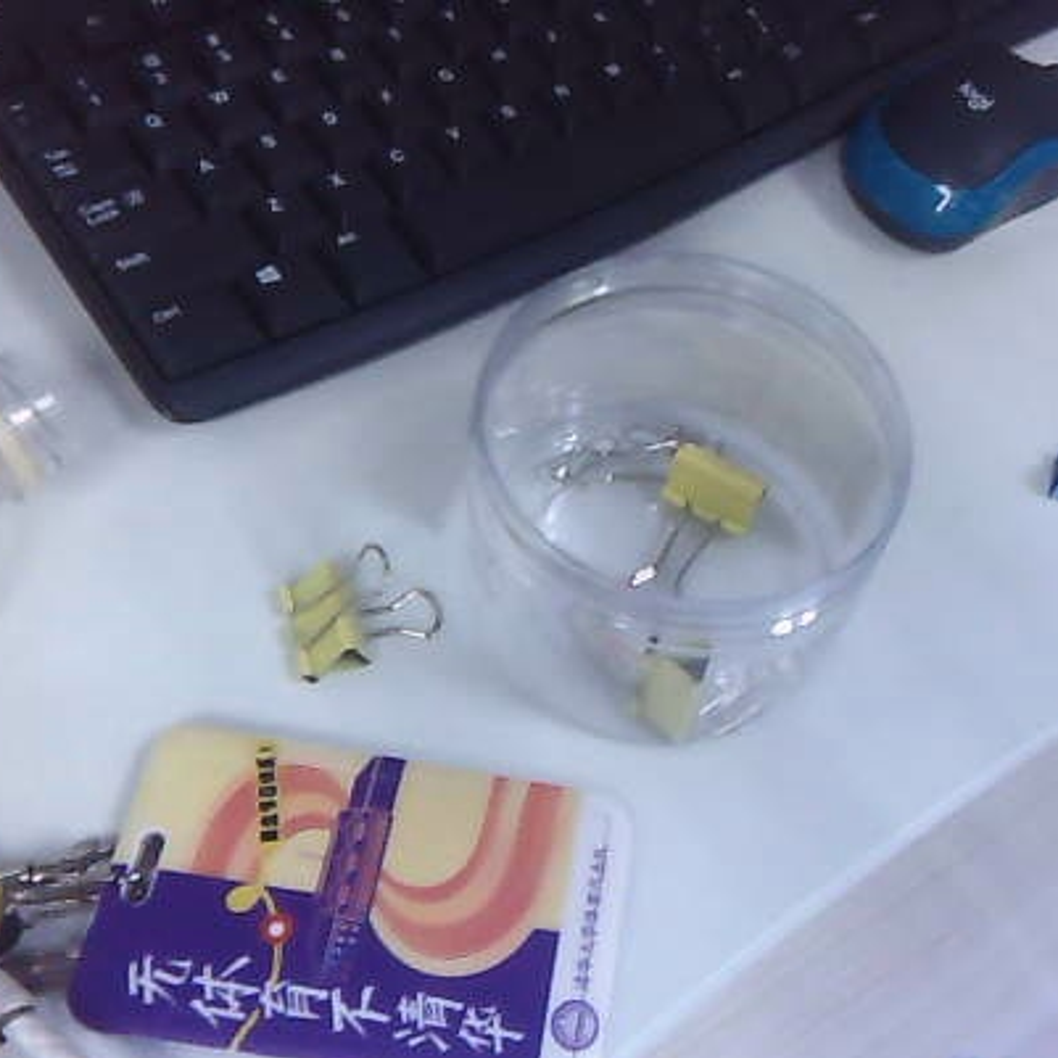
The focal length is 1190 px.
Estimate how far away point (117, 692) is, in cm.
28.3
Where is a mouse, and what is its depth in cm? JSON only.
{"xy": [972, 143], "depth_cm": 36.6}
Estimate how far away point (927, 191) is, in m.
0.37
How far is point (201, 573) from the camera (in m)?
0.30
